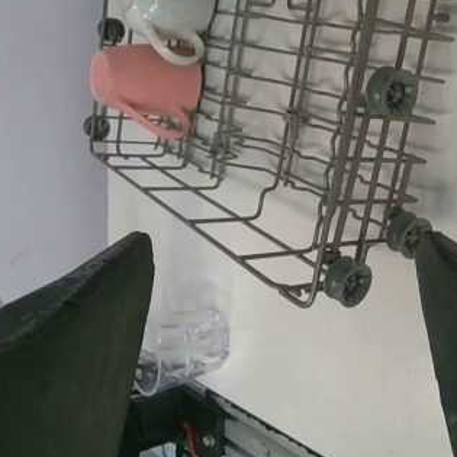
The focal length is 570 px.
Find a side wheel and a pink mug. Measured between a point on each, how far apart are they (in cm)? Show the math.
Side wheel: pixel (348, 280), depth ≈ 35.8 cm
Pink mug: pixel (135, 83), depth ≈ 60.7 cm
Gap across the image ≈ 26.1 cm
Depth gap = 60.7 − 35.8 = 24.9 cm
Straight-line distance = √(gap across the image² + depth gap²) = √(26.1² + 24.9²) = 36.1 cm
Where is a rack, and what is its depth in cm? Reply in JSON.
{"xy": [296, 145], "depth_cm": 52.8}
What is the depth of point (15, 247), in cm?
87.5
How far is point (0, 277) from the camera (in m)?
0.863
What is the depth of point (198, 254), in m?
0.680
